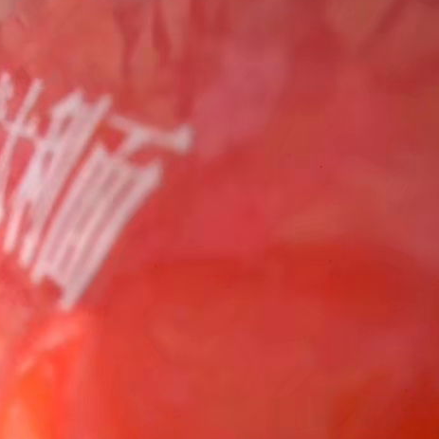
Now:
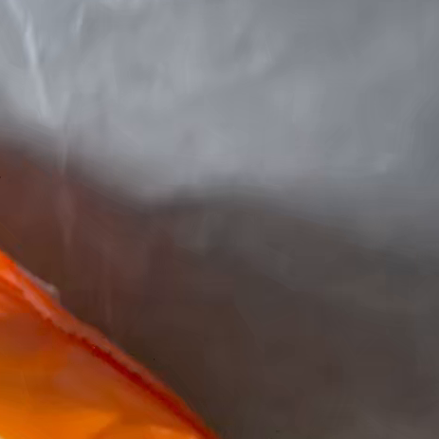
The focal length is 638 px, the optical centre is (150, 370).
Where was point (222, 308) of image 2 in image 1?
out of view
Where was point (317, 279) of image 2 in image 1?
out of view
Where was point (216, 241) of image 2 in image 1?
out of view
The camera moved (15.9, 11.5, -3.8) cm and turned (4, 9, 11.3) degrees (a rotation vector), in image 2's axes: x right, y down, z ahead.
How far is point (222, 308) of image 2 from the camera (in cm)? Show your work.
In image 1: out of view, so can't triangulate
Depth ≈ 11.7 cm
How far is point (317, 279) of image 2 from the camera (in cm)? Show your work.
In image 1: out of view, so can't triangulate
Depth ≈ 10.4 cm
